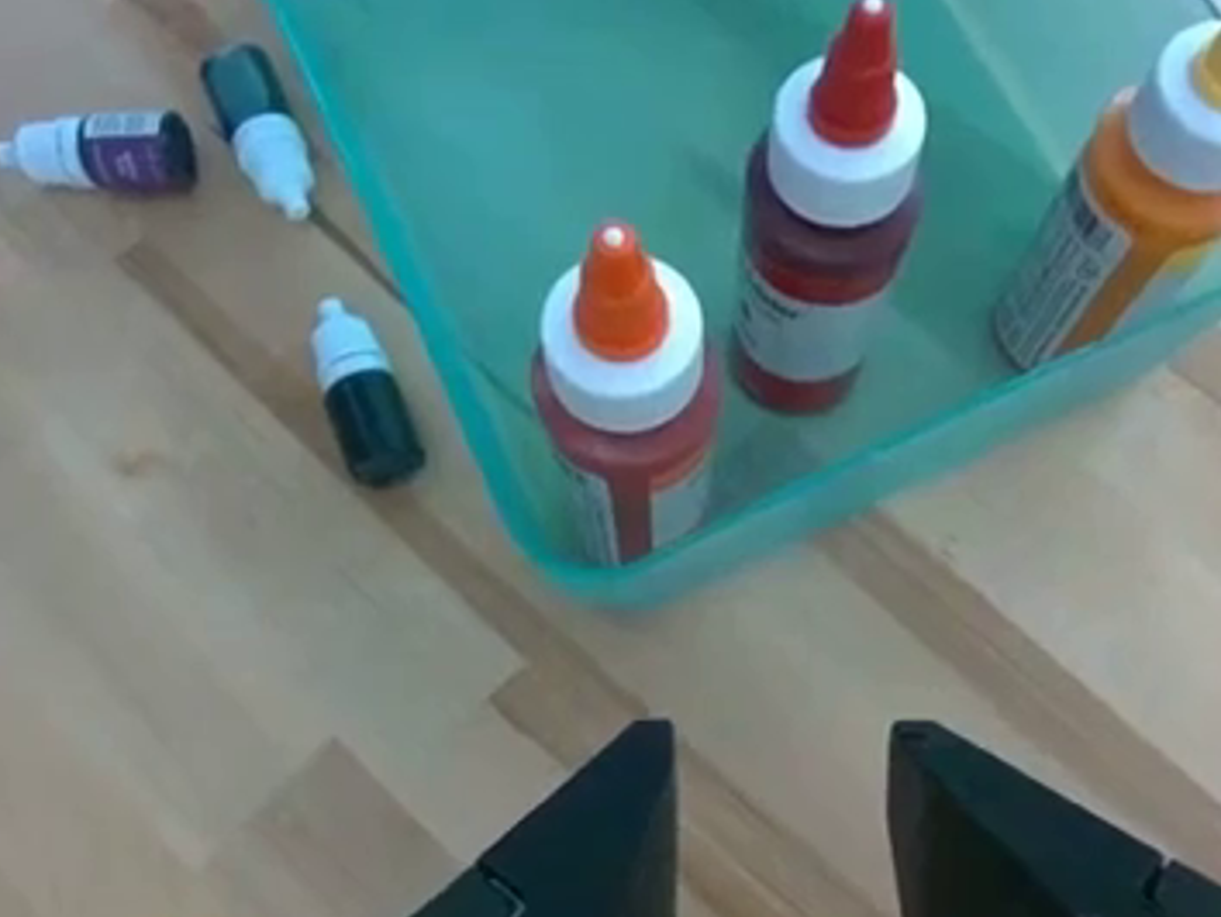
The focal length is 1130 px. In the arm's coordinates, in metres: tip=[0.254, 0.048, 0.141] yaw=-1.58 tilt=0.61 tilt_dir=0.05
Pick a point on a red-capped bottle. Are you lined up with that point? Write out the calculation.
Red-capped bottle: at (829, 205)
Going straight down, the gripper lands at: (771, 839)
Error right in the picture ≈ 0.010 m
Error up in the picture ≈ 0.108 m
Picture right, in the arm's axes = (cos(yaw), sin(yaw)) = (cos(-1.58), sin(-1.58)) = (-0.009, -1.000)
Picture up, in the arm's axes = (-sin(yaw), cos(yaw)) = (1.000, -0.009)
Move = error right × picture right + error up × picture up = 0.010 × (-0.009, -1.000) + 0.108 × (1.000, -0.009) = (0.108, -0.011) m
Goal = tip + move = (0.254, 0.048) + (0.108, -0.011) = (0.362, 0.037) m
Length of the move = √(0.108² + (-0.011)²) = 0.109 m
Lined up (within 0.02 m)? 0.109 ≥ 0.02, so no
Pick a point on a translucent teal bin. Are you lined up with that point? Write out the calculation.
Translucent teal bin: at (546, 101)
Going straight down, the gripper lands at: (771, 839)
Error right in the picture ≈ -0.059 m
Error up in the picture ≈ 0.197 m
Picture right, in the arm's axes = (cos(yaw), sin(yaw)) = (cos(-1.58), sin(-1.58)) = (-0.009, -1.000)
Picture up, in the arm's axes = (-sin(yaw), cos(yaw)) = (1.000, -0.009)
Move = error right × picture right + error up × picture up = -0.059 × (-0.009, -1.000) + 0.197 × (1.000, -0.009) = (0.198, 0.057) m
Goal = tip + move = (0.254, 0.048) + (0.198, 0.057) = (0.452, 0.105) m
Length of the move = √(0.198² + 0.057²) = 0.206 m
Lined up (within 0.02 m)? 0.206 ≥ 0.02, so no
